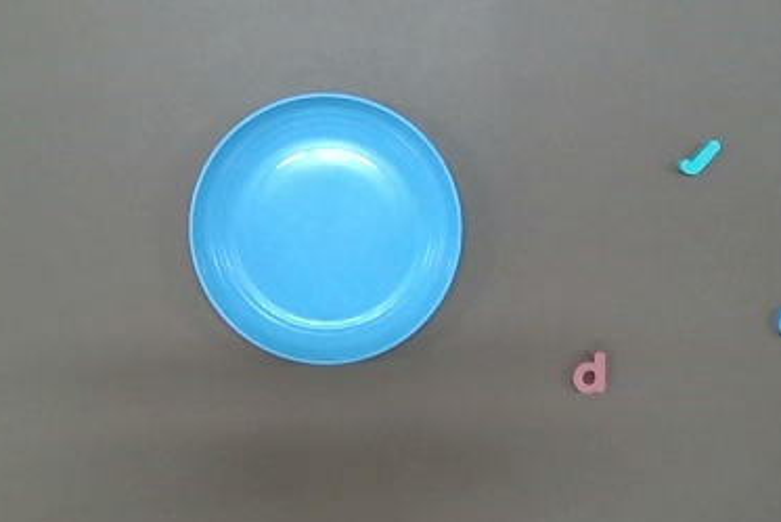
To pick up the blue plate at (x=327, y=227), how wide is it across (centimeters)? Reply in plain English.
Measured across, the blue plate at (x=327, y=227) comes to 20.0 centimeters.
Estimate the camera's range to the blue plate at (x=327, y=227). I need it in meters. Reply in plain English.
From the lens, the blue plate at (x=327, y=227) is about 0.608 meters away.
